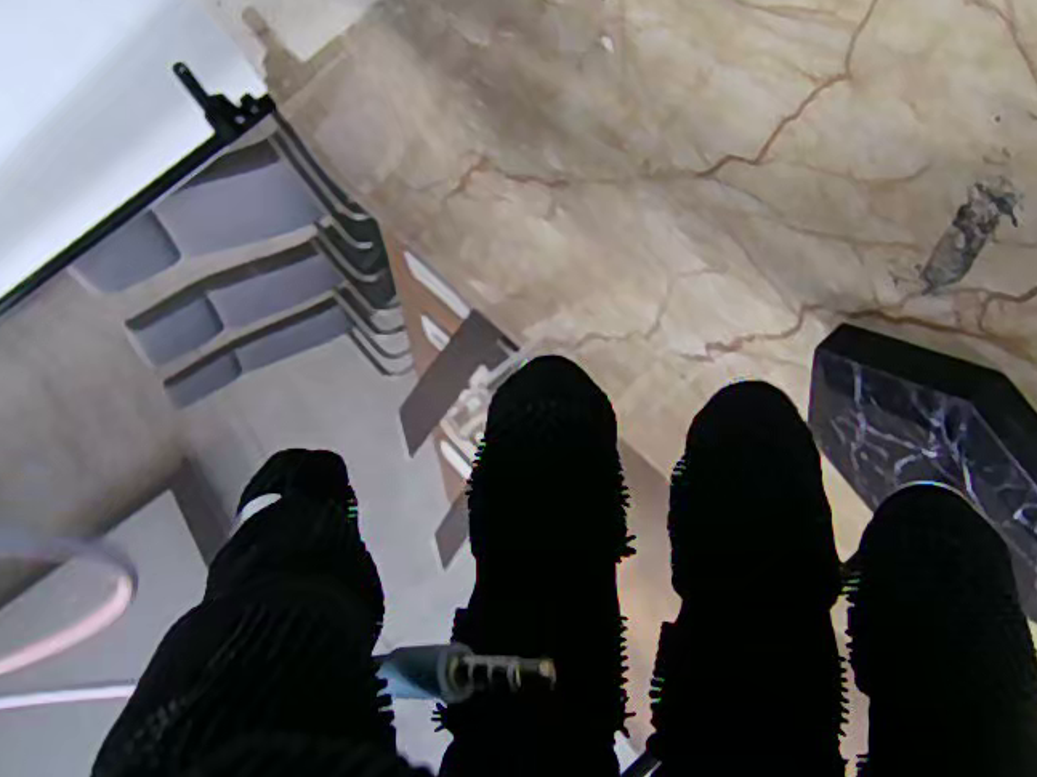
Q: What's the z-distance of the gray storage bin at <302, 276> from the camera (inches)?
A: 36.1
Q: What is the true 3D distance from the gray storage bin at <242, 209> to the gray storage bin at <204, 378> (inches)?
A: 7.5
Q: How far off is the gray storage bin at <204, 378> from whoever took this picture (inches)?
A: 34.4
